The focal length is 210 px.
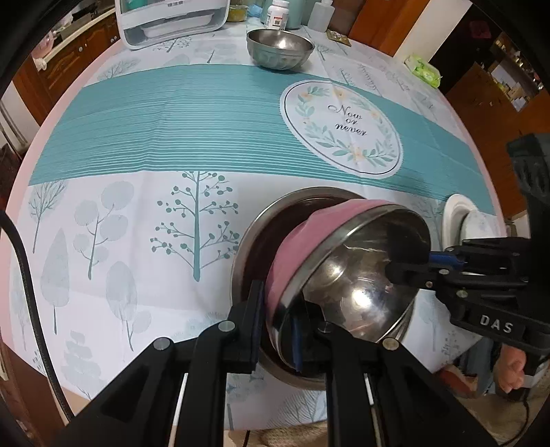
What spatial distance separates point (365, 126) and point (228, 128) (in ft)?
0.667

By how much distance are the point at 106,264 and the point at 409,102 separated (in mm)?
616

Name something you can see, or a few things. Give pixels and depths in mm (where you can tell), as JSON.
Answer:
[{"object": "pill bottle", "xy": [277, 13]}, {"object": "pink bowl", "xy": [347, 275], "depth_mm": 164}, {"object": "larger steel bowl", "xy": [275, 220], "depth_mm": 141}, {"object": "small steel bowl", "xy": [280, 47]}, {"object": "white storage box", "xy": [171, 20]}, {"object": "squeeze bottle", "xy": [321, 15]}]

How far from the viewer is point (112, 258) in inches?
6.13

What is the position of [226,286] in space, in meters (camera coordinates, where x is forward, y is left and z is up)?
(0.172, 0.040, -0.045)

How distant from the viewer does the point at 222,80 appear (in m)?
0.248

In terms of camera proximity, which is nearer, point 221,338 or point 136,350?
point 221,338

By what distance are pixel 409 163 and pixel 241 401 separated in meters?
0.377

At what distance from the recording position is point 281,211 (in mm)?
144

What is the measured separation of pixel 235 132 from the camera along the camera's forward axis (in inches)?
8.69

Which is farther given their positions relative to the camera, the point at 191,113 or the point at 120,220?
the point at 191,113

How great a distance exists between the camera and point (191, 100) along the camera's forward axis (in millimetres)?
226

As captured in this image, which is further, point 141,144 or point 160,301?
point 141,144

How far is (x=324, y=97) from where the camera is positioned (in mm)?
273

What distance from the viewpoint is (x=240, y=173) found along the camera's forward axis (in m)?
0.205

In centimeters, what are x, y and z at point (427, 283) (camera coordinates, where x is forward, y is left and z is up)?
(11.0, -10.2, -3.3)

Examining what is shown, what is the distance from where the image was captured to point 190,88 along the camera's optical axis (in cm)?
23.4

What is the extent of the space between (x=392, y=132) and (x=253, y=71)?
0.249 m
